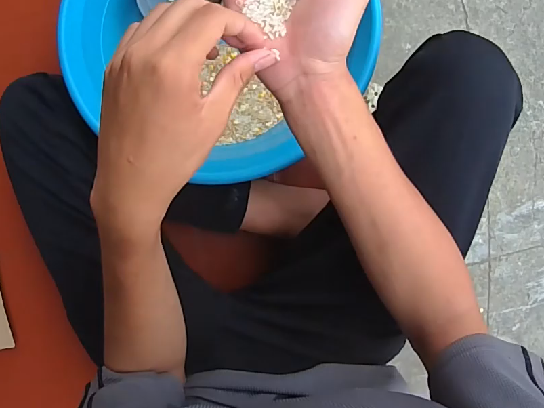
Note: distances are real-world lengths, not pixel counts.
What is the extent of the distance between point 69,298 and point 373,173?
41.0cm

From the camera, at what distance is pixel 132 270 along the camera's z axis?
0.960ft

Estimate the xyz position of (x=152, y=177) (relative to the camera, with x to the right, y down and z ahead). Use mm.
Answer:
(-74, -15, 252)

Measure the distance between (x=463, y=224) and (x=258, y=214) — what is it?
0.853ft

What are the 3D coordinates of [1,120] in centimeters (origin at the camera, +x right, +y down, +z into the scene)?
(-34.5, -9.4, 44.2)

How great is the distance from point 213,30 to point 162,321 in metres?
0.247

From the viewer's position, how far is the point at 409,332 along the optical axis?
36.8 centimetres

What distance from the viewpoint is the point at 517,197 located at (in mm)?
898

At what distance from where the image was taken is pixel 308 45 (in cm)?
27.2

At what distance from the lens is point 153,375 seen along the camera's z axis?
0.375 metres

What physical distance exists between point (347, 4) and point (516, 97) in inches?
8.51

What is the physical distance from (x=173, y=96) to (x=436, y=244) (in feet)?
0.786

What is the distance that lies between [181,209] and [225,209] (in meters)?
0.065

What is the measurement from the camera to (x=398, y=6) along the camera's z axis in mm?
830

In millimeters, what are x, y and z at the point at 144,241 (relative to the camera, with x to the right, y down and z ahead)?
(-87, 27, 278)

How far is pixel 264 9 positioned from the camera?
28.4 cm

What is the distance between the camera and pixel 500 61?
0.341 metres

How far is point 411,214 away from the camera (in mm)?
323
